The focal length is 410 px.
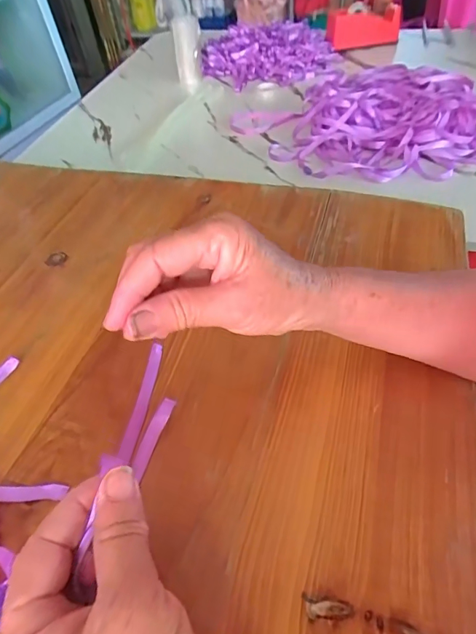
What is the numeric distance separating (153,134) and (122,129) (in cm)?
6.4

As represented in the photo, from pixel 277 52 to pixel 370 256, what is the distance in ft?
2.197

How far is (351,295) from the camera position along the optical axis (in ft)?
0.826

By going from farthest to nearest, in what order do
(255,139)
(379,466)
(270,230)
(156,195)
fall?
(255,139)
(156,195)
(270,230)
(379,466)

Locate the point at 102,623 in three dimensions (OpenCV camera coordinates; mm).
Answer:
(-47, 105, 141)

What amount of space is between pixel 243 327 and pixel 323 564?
0.465 ft

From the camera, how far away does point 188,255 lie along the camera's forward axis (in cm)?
21.5

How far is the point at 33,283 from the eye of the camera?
40.7 centimetres

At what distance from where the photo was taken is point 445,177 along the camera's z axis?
1.807ft

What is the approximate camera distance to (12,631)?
0.478 feet

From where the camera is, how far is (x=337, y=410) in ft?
0.951

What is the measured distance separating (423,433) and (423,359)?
2.03 inches

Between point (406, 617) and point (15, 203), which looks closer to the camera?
point (406, 617)

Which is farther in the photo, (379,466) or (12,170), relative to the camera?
(12,170)

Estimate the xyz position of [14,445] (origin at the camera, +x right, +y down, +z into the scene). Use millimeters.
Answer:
(-158, 91, 290)

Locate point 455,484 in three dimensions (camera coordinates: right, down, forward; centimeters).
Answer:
(13.9, 10.7, 26.2)

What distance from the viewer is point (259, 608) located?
0.217 m

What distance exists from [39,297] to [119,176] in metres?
0.220

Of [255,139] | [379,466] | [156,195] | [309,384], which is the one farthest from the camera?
[255,139]

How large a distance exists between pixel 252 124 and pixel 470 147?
1.126ft

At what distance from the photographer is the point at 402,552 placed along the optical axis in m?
0.235

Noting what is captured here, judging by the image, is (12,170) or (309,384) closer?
(309,384)

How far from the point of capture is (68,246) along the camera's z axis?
439 mm
